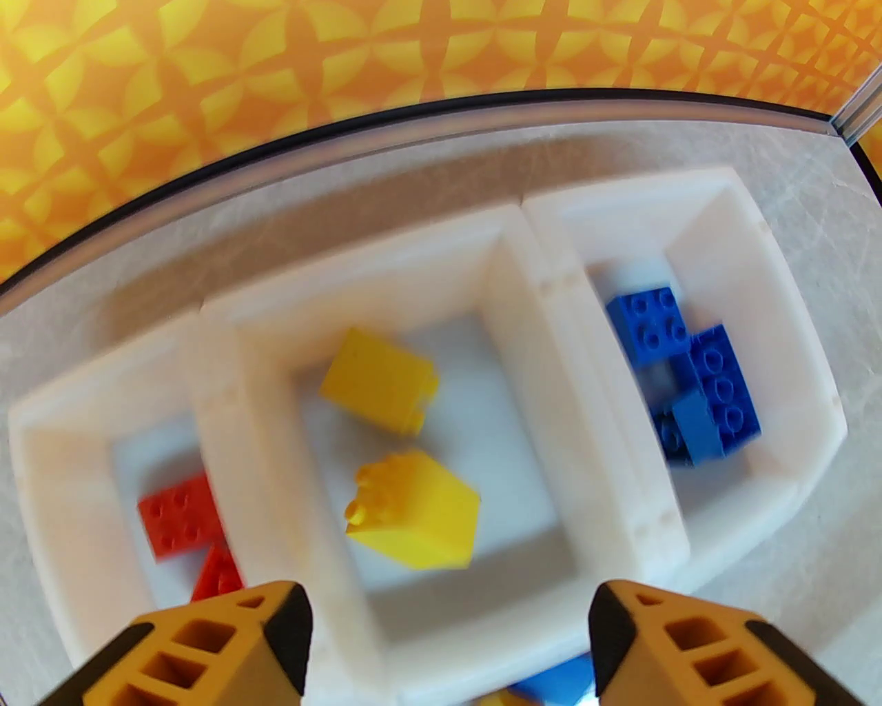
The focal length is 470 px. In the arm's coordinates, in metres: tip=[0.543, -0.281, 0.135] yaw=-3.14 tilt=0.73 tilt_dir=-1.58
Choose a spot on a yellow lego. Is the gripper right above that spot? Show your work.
Yellow lego: pixel (411, 511)
Where the gripper would land: (412, 545)
Gap right in the picture: about 0.000 m
Gap up in the picture: about 0.013 m
Picture right, in the arm's axes = (cos(yaw), sin(yaw)) = (cos(-3.14), sin(-3.14)) = (-1.000, -0.002)
Picture up, in the arm's axes = (-sin(yaw), cos(yaw)) = (0.002, -1.000)
Move = gap right * picture right + gap up * picture up = 0.000 * (-1.000, -0.002) + 0.013 * (0.002, -1.000) = (0.000, -0.013) m
New position = tip + move = (0.543, -0.281) + (0.000, -0.013) = (0.543, -0.294) m
Distance to move = sqrt(0.000^2 + (-0.013)^2) = 0.013 m
Lined up (within 0.02 m)? 0.013 < 0.02, so yes
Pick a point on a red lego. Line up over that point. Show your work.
Red lego: pixel (179, 518)
Where the gripper would land: (412, 545)
Gap right in the picture: about -0.110 m
Gap up in the picture: about 0.001 m
Picture right, in the arm's axes = (cos(yaw), sin(yaw)) = (cos(-3.14), sin(-3.14)) = (-1.000, -0.002)
Picture up, in the arm's axes = (-sin(yaw), cos(yaw)) = (0.002, -1.000)
Move = gap right * picture right + gap up * picture up = -0.110 * (-1.000, -0.002) + 0.001 * (0.002, -1.000) = (0.110, -0.001) m
New position = tip + move = (0.543, -0.281) + (0.110, -0.001) = (0.653, -0.282) m
Distance to move = sqrt(0.110^2 + (-0.001)^2) = 0.110 m
Lined up already (within 0.02 m)? 0.110 >= 0.02, so no
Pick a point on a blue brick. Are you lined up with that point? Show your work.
Blue brick: pixel (648, 322)
Where the gripper would land: (412, 545)
Gap right in the picture: about 0.104 m
Gap up in the picture: about 0.089 m
Picture right, in the arm's axes = (cos(yaw), sin(yaw)) = (cos(-3.14), sin(-3.14)) = (-1.000, -0.002)
Picture up, in the arm's axes = (-sin(yaw), cos(yaw)) = (0.002, -1.000)
Move = gap right * picture right + gap up * picture up = 0.104 * (-1.000, -0.002) + 0.089 * (0.002, -1.000) = (-0.104, -0.089) m
New position = tip + move = (0.543, -0.281) + (-0.104, -0.089) = (0.439, -0.370) m
Distance to move = sqrt((-0.104)^2 + (-0.089)^2) = 0.137 m
Lined up (within 0.02 m)? 0.137 >= 0.02, so no
